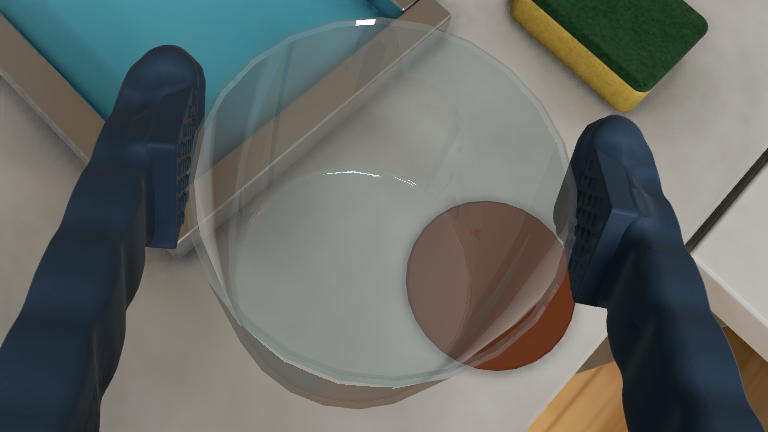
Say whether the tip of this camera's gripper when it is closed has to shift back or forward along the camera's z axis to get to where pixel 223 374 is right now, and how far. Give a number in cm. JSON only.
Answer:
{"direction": "forward", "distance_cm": 16.4}

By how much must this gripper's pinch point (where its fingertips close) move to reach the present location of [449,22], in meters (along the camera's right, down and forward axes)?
(0.036, -0.092, 0.229)

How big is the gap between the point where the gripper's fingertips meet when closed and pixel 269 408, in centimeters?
20.3

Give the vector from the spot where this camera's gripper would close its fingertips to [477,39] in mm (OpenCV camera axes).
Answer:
(54, -86, 245)

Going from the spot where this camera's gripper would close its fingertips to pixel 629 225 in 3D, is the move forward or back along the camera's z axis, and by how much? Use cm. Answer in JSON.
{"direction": "back", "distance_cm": 3.3}

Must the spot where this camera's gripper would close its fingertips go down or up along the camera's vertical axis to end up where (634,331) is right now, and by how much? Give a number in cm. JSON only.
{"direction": "down", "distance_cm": 3.9}

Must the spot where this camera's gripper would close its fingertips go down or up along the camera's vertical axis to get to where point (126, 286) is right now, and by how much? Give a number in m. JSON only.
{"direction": "down", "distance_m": 0.030}

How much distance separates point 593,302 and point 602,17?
0.936 feet

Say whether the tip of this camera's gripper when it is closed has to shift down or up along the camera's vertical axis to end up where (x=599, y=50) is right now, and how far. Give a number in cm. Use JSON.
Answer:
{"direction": "up", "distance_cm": 7.3}

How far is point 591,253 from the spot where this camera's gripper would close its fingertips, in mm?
56

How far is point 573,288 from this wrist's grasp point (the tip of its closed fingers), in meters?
0.056

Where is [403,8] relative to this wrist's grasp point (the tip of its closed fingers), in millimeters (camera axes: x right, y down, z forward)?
(10, -98, 222)

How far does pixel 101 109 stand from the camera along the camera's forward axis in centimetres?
37.6

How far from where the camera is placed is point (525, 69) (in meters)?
0.418

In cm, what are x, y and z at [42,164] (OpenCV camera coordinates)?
(-17.4, -2.6, 36.3)

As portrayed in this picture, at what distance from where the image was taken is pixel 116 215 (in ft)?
0.386

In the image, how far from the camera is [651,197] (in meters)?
0.152

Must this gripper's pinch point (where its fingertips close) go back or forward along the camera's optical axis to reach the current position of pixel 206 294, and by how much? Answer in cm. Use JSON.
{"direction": "forward", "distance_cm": 17.6}

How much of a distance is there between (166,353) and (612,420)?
41.44 inches

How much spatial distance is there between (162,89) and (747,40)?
1.345ft
